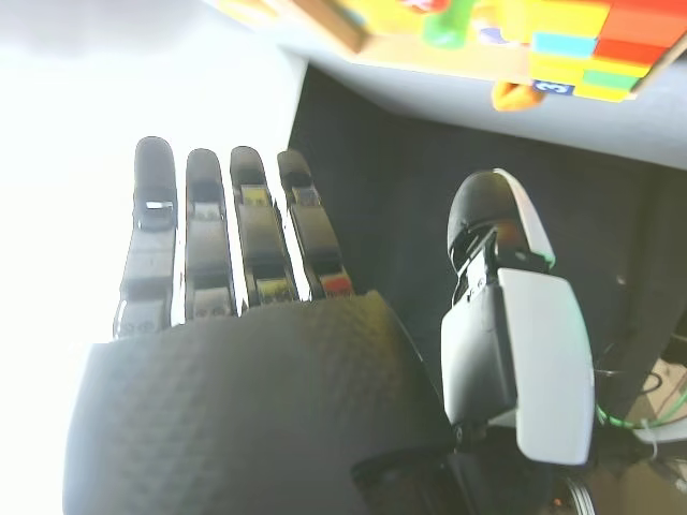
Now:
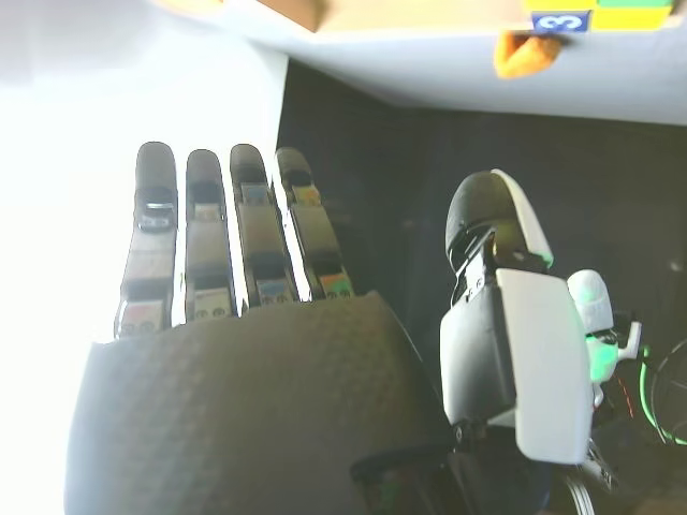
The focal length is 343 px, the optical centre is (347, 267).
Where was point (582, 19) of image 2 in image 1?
[567, 89]
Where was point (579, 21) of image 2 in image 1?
[564, 89]
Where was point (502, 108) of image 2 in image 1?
[489, 129]
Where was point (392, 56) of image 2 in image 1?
[404, 76]
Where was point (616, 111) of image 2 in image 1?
[584, 143]
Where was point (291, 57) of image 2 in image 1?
[310, 63]
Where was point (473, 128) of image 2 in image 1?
[461, 143]
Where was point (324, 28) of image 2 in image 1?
[365, 53]
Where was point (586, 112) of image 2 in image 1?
[560, 141]
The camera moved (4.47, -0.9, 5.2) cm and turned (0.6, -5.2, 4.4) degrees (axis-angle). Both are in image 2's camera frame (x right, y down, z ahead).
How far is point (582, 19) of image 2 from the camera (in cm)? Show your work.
Match in image 1: (567, 89)
Lens distortion: too large to triangulate
Depth by eye ≈ 16.2 cm
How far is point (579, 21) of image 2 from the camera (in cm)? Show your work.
Match in image 1: (564, 89)
Lens distortion: too large to triangulate
Depth by eye ≈ 16.4 cm
